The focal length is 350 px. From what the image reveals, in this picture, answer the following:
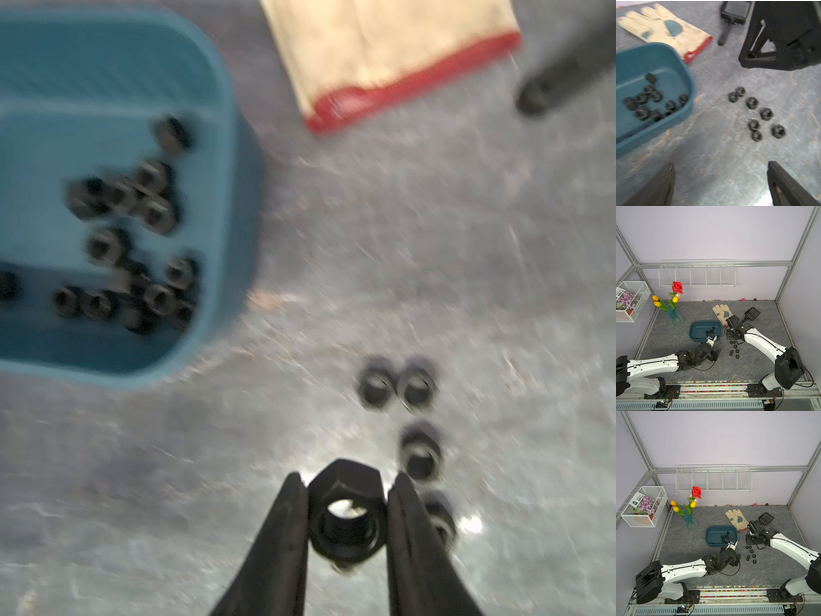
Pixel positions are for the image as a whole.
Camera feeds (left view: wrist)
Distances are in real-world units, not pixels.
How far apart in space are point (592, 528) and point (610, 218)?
0.523 ft

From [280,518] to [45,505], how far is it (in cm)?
26.0

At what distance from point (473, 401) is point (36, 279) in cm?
29.3

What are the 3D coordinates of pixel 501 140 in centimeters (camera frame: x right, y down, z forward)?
(11.1, -8.9, 18.5)

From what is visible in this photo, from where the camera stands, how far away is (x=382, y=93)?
19.1 cm

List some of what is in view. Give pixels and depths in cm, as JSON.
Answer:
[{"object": "single nut", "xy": [344, 520], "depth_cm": 8.5}]

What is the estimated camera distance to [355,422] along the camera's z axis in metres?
0.206

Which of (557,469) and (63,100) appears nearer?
(557,469)

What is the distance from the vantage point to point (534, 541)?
18.4 centimetres

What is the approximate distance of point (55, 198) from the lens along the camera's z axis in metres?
0.248

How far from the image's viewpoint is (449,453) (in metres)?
0.194

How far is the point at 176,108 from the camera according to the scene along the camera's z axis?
227 mm

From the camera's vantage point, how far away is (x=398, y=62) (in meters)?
0.186

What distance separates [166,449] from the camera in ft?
0.771

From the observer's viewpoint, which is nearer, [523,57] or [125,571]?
[523,57]

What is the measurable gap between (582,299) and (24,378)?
0.360 meters

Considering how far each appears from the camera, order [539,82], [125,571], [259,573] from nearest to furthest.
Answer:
[259,573], [539,82], [125,571]

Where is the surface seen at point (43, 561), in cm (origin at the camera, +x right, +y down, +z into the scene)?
(-17.9, 16.1, 25.7)
